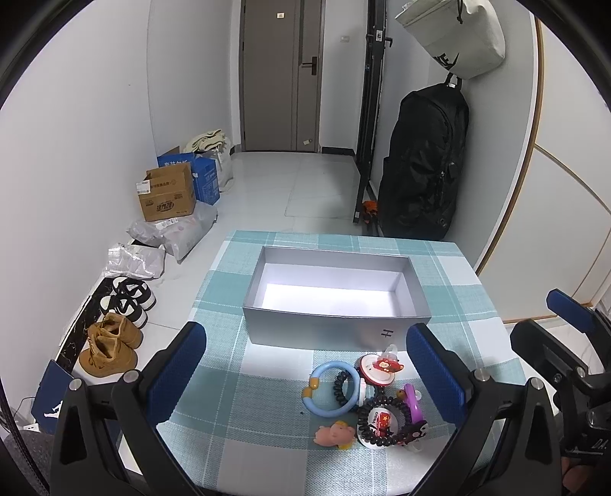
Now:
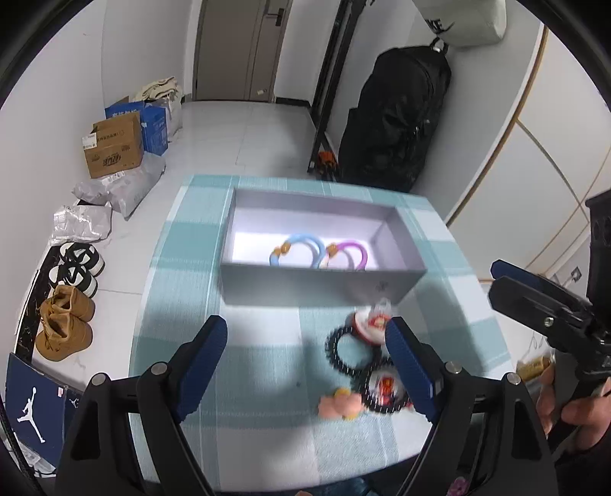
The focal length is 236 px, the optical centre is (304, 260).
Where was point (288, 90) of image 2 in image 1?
[333, 139]
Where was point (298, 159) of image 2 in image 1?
[344, 209]
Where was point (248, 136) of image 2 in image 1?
[296, 187]
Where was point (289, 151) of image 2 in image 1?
[336, 201]
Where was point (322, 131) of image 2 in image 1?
[365, 179]
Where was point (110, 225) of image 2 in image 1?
[163, 266]
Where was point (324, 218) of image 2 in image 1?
[343, 271]
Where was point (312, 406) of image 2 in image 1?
[311, 433]
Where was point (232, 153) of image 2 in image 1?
[281, 204]
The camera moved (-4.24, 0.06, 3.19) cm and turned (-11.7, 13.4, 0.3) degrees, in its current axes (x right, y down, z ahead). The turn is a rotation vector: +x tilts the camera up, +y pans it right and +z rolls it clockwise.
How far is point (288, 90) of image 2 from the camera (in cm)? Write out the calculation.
Match in image 1: (333, 139)
Lens distortion: too large to triangulate
Depth ≈ 195.8 cm
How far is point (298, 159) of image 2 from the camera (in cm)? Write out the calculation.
Match in image 1: (344, 209)
Lens distortion: too large to triangulate
Depth ≈ 128.5 cm
